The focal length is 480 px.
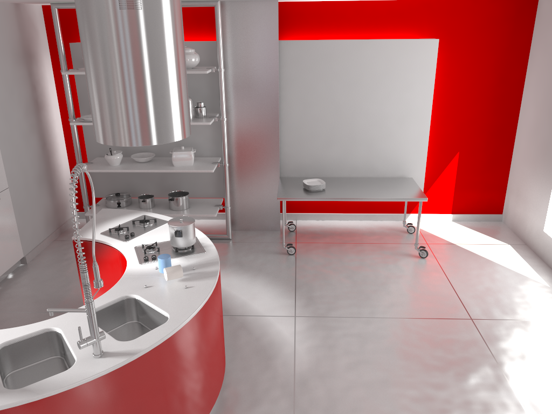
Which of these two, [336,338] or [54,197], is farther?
[54,197]

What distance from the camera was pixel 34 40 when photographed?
17.2ft

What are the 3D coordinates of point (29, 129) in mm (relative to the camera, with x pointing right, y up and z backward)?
(-2666, 836, -5168)

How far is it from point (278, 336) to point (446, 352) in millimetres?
1306

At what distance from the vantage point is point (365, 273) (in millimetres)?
4835

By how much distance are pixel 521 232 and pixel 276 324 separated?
10.8ft

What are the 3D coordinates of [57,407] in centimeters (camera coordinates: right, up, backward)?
(-96, -89, -211)

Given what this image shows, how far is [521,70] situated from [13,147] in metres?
5.57

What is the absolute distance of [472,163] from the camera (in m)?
5.83

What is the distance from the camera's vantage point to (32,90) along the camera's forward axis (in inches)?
206

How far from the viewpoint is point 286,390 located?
130 inches

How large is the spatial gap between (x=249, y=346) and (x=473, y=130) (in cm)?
378

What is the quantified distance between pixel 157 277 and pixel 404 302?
235 centimetres

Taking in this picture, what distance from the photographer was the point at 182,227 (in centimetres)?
326

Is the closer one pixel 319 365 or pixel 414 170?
pixel 319 365

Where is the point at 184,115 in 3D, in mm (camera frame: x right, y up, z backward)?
(-609, 609, -3170)

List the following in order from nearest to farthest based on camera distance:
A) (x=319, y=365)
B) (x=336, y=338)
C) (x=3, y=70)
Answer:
1. (x=319, y=365)
2. (x=336, y=338)
3. (x=3, y=70)

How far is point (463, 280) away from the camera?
4.69 meters

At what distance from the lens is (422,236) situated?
5662 mm

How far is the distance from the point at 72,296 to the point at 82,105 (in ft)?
7.43

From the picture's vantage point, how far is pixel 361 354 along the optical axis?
3650mm

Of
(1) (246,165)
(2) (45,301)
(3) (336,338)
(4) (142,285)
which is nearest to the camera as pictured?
(4) (142,285)
